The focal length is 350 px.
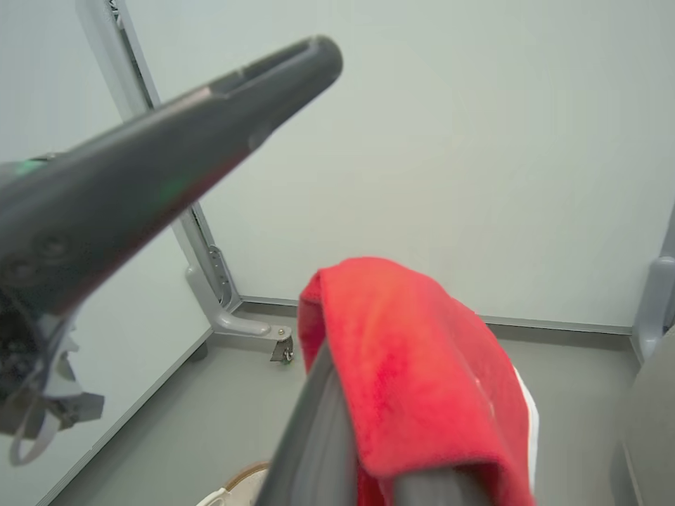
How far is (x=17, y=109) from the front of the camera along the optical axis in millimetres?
516

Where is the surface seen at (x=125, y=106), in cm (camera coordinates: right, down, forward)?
(-40.3, -27.9, 67.5)

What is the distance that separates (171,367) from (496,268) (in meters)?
0.72

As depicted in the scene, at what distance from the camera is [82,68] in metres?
0.59

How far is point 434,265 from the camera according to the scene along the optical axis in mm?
712

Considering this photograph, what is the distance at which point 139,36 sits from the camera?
2.292 ft

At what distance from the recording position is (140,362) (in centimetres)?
71.3

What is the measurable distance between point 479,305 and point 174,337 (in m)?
0.67

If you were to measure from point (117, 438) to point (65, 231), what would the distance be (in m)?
0.88

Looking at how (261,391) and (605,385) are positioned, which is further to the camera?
(261,391)

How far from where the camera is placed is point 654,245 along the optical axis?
20.99 inches

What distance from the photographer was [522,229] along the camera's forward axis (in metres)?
0.61

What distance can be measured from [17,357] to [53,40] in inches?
27.58

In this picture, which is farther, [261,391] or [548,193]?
[261,391]

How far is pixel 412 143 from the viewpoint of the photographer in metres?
0.61

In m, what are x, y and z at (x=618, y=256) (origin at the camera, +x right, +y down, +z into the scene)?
(0.491, 0.006, 0.565)

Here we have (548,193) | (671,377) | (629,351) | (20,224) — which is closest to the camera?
(20,224)

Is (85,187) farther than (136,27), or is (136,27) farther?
(136,27)

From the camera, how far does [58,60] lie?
560 mm

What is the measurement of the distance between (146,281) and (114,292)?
2.53 inches

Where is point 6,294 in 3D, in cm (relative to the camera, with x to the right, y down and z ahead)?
(-6.9, 0.9, 7.5)

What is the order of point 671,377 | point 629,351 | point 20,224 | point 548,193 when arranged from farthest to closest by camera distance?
point 629,351, point 548,193, point 671,377, point 20,224

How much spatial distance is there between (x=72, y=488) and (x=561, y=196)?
1.04 m
